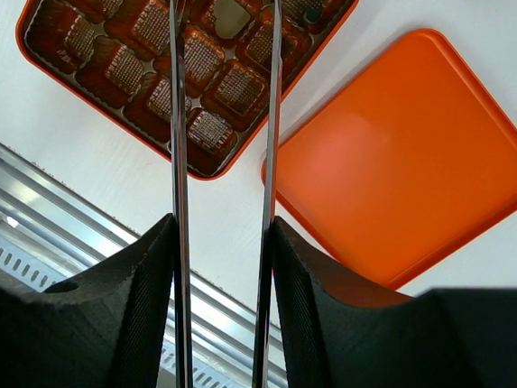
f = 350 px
Quick sanity check: is the tray at pixel [93, 24] closer than 110 millimeters to the end effector tips? True or false?
Answer: false
Robot, is the orange lid under 300 millimeters from your finger tips? True or false?
Answer: true
